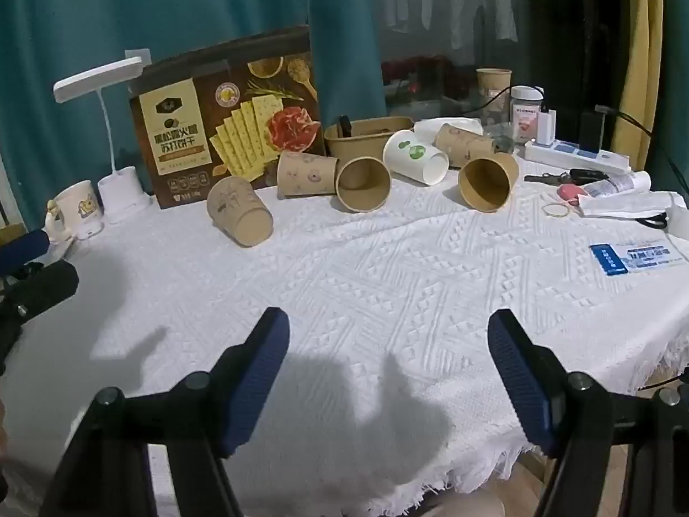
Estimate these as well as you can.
If the brown paper cup @ column 235, row 207 were stacked directly on top of the white desk lamp, which way would the brown paper cup @ column 235, row 207 have to shift sideways in the image: left or right?
Left
Would sliding the white desk lamp leftward in the image start closing the horizontal gap to the white cup @ column 407, row 155?
No
Which direction should a lid resting on the brown paper cup @ column 235, row 207 be shifted in the image to cover the white cup @ column 407, row 155 instead, right or left?
Right
